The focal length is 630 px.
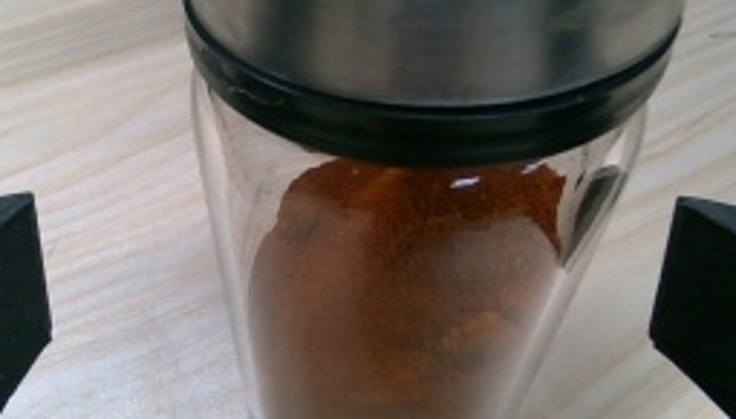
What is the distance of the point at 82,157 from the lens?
198mm

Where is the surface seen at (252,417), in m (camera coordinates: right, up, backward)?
(-0.026, -0.047, -0.142)

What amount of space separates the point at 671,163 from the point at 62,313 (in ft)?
0.630

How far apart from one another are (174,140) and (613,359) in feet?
0.478

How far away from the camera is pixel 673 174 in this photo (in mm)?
211

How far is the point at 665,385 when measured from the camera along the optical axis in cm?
15.5

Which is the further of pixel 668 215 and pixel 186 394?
pixel 668 215

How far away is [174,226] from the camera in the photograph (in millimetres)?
179

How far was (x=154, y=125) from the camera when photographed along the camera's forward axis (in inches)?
8.38

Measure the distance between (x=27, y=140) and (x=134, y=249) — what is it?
70 millimetres

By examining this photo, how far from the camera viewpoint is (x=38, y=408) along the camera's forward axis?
0.140 m

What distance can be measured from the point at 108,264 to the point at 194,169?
44 mm

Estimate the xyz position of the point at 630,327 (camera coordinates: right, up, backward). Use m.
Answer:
(0.064, -0.029, -0.166)

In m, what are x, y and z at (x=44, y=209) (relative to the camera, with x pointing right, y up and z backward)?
(-0.098, 0.000, -0.180)

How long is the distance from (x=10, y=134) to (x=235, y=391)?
130 mm

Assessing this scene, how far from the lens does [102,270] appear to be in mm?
167

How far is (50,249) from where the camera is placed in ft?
0.558

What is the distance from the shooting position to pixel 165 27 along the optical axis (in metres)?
0.261
